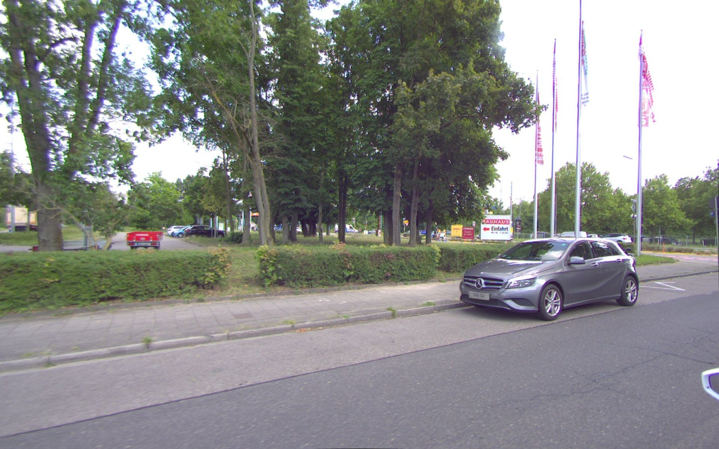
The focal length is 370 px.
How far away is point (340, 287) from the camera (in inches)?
349

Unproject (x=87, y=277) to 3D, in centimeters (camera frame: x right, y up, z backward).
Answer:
(-480, -83, -643)

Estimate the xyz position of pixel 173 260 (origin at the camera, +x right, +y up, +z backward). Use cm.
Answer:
(-368, -64, -720)

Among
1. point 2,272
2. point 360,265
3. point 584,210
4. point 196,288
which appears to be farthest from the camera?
point 584,210

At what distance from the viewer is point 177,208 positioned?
76.0 meters

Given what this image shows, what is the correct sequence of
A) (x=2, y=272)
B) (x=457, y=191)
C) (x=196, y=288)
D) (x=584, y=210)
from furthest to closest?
(x=584, y=210) > (x=457, y=191) > (x=196, y=288) > (x=2, y=272)

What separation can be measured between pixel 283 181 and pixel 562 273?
21501mm

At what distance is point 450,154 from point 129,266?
62.4ft

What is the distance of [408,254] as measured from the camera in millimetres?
10089

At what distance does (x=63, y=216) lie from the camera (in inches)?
386

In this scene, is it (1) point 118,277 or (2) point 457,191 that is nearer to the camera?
(1) point 118,277

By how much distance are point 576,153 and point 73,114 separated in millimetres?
20042

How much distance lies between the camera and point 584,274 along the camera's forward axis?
712cm

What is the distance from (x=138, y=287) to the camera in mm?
6854

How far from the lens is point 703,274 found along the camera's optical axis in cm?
1308

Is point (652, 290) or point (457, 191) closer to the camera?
point (652, 290)

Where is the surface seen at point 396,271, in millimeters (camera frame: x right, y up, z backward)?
(920, -1142, -9861)

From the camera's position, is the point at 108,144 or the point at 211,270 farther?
the point at 108,144

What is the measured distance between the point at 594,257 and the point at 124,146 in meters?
11.5

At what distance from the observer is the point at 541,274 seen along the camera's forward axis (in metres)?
6.48

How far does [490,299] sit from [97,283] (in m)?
7.01

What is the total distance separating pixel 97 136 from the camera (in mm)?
9454

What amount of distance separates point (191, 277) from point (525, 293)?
6481 mm
